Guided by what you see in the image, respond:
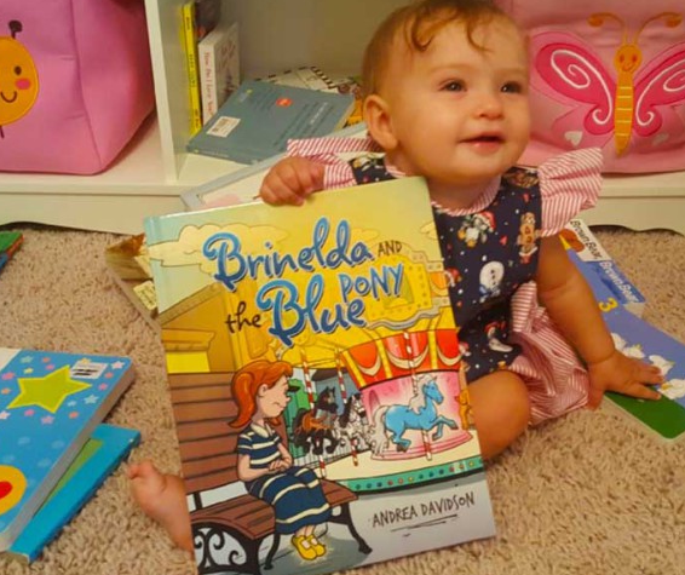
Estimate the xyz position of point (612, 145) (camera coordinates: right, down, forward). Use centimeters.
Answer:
(36, -19, 109)

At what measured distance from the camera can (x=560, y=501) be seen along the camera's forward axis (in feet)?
2.45

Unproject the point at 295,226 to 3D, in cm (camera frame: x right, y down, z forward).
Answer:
(-4, -5, 71)

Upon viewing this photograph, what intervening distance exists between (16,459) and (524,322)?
490mm

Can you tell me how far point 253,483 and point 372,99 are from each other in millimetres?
360

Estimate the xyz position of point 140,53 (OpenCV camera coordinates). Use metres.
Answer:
(-0.29, -0.34, 1.19)

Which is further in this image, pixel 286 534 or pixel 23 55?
pixel 23 55

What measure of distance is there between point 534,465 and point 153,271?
1.30 ft

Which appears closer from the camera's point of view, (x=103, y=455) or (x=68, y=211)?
(x=103, y=455)

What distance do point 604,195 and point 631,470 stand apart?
47 cm

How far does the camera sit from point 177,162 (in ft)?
3.68

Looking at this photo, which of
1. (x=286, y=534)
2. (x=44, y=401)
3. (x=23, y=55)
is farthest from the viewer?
(x=23, y=55)

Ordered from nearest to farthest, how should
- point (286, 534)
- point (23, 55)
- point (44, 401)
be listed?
point (286, 534), point (44, 401), point (23, 55)

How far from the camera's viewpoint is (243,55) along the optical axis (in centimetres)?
144

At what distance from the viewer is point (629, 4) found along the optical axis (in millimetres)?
1011

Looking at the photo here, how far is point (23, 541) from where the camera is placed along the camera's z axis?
0.69m

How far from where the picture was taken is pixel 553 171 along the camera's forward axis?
794 mm

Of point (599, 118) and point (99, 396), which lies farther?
point (599, 118)

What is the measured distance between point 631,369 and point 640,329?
0.32 ft

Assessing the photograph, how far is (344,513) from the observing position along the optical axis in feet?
2.20

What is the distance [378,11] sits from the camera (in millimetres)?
1395

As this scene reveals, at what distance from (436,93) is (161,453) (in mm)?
425

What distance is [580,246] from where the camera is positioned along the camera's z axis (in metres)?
1.05
